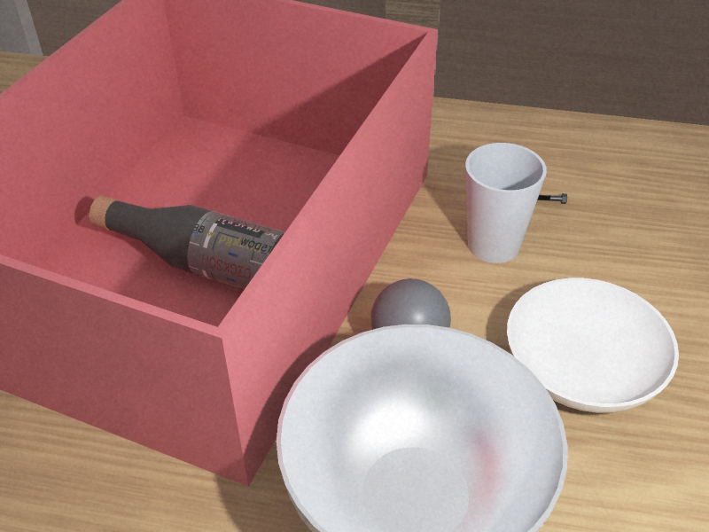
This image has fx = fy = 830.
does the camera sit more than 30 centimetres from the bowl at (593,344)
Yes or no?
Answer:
Yes.
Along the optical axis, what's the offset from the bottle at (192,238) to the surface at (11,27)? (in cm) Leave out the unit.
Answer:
183.3
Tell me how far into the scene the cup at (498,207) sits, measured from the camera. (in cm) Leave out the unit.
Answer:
72.7
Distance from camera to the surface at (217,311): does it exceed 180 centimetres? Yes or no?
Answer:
No.
